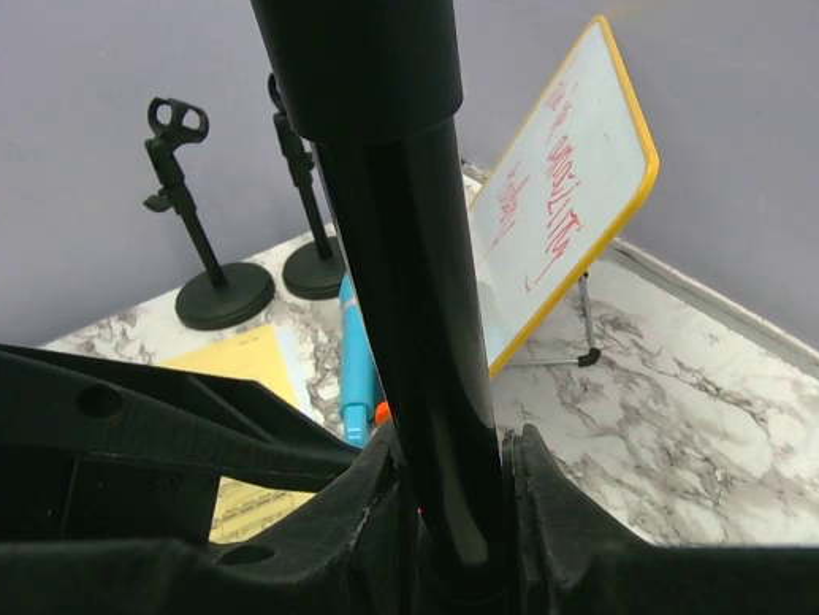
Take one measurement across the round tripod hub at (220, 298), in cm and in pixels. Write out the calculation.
Actual span ~ 10.9 cm
Opposite edges: (178, 315), (271, 279)
Apparent span = sqrt((271 - 178)**2 + (315 - 279)**2) = 100 px
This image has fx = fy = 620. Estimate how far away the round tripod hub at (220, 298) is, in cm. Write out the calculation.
Distance = focal length * actual span / apparent span = 620 * 10.9 / 100 = 67.6 cm
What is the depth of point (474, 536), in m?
0.120
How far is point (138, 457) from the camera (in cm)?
14.8
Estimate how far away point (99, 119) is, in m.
0.660
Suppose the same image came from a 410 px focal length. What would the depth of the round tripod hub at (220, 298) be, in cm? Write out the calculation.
Distance = focal length * actual span / apparent span = 410 * 10.9 / 100 = 44.7 cm
